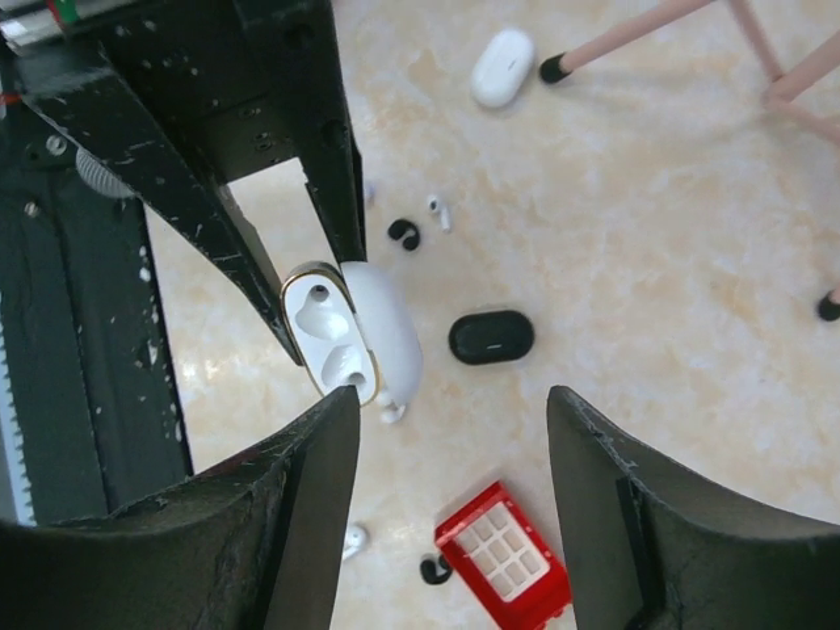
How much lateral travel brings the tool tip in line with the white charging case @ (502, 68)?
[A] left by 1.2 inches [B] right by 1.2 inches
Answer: B
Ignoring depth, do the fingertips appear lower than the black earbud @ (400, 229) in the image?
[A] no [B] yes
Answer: B
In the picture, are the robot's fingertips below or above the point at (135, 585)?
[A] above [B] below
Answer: A
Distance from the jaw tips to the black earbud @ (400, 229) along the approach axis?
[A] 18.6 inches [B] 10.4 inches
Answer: B
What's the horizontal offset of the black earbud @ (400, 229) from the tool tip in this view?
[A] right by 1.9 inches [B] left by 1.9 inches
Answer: B
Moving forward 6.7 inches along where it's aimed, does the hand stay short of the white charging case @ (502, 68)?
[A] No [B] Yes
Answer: B
